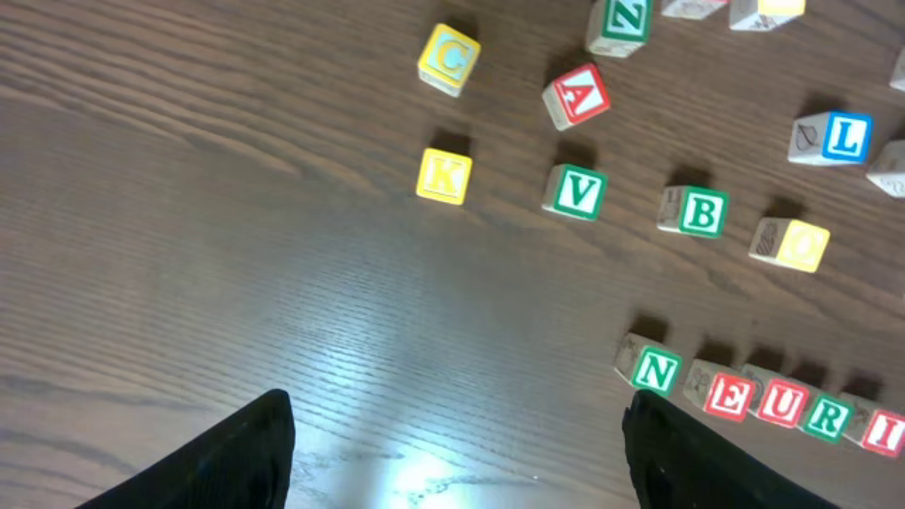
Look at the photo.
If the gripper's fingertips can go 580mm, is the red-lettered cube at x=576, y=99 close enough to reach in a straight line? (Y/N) Y
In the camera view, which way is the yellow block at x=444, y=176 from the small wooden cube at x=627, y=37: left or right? Left
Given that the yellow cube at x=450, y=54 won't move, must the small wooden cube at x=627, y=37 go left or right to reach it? Left
